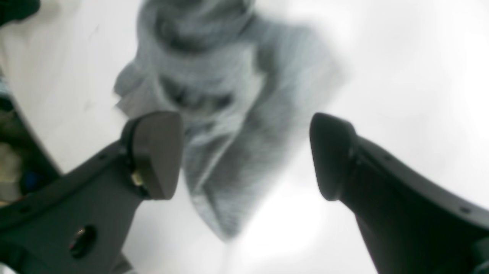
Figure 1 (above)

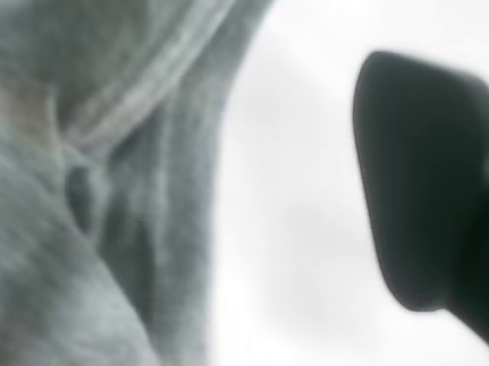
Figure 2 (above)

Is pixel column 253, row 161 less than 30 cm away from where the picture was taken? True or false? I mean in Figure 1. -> True.
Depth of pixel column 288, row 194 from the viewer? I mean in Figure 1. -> It's about 20.2 cm away.
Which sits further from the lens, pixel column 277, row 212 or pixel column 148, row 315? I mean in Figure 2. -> Pixel column 277, row 212 is further.
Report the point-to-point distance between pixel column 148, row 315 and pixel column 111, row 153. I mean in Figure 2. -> Close to 4.1 cm.
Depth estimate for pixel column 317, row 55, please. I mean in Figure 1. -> Estimated at 22.2 cm.
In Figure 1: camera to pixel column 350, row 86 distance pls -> Maybe 20.7 cm.
